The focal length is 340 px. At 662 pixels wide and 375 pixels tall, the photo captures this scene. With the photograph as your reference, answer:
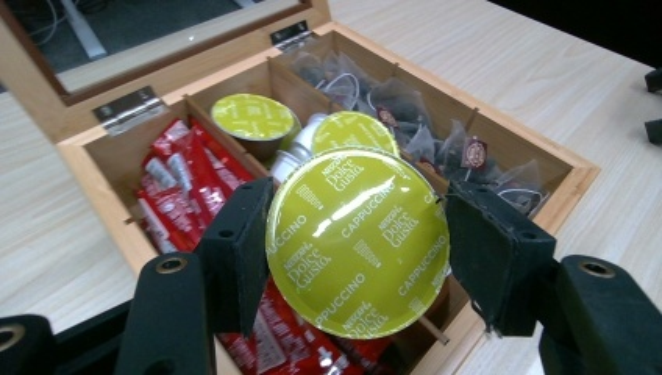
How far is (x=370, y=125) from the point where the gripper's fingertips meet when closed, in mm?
100

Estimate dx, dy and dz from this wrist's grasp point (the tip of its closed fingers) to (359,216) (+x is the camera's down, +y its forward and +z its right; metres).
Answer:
(0.000, -0.025, -0.002)

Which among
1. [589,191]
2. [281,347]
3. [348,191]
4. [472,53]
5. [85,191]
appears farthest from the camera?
[472,53]

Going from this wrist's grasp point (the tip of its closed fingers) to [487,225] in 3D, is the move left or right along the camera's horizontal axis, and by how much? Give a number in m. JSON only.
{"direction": "right", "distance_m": 0.025}

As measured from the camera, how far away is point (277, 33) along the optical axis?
267 millimetres

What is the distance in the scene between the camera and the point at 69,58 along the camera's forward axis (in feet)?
4.19

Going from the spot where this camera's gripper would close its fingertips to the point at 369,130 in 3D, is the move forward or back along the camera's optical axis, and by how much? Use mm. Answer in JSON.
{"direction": "forward", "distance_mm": 86}

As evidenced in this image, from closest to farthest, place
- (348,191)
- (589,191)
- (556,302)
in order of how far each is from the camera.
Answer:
(556,302) < (348,191) < (589,191)

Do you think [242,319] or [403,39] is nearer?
[242,319]

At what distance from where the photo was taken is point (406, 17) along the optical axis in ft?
1.51

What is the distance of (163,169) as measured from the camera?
0.617 ft

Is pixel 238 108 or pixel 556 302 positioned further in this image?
pixel 238 108

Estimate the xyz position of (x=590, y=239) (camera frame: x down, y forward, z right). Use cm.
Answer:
(4.0, 25.7, 19.8)

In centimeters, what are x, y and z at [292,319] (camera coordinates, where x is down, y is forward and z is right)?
(5.3, 13.7, -1.6)

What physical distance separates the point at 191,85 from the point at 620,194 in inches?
14.02

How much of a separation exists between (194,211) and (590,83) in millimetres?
445

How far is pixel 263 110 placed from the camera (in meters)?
0.23

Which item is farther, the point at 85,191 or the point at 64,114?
the point at 64,114

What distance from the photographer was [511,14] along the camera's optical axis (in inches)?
18.93

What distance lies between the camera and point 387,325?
0.279ft

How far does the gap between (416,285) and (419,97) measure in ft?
0.63

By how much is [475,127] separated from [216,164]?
0.17 m

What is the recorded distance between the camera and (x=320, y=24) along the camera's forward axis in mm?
290

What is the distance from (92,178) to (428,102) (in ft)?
0.72

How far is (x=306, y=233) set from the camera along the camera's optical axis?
87 mm

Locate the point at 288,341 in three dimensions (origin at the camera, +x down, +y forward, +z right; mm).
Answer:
(60, 133, -17)
